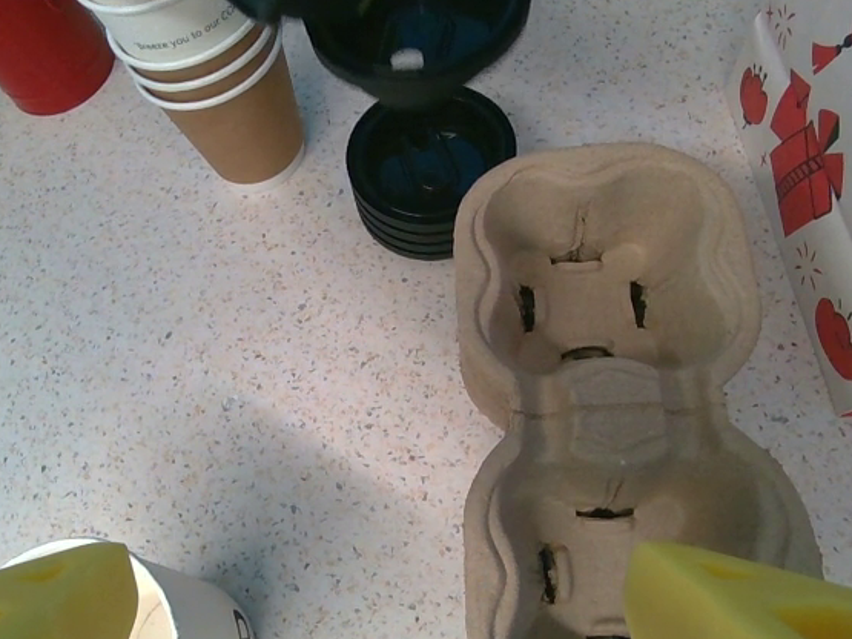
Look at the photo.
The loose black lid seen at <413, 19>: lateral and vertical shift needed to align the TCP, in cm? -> right 1.7 / up 8.6
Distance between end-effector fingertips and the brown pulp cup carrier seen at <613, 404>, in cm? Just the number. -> 13.8
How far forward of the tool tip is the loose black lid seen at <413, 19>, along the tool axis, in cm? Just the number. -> 23.3
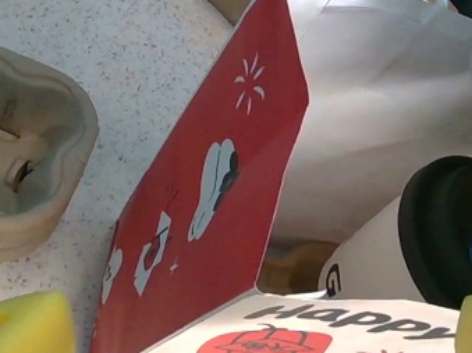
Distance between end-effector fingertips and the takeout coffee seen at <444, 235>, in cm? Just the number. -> 15.6
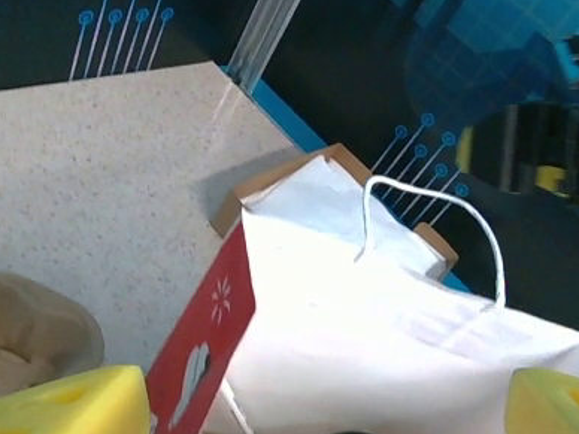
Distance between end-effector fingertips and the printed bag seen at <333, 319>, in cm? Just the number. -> 23.2
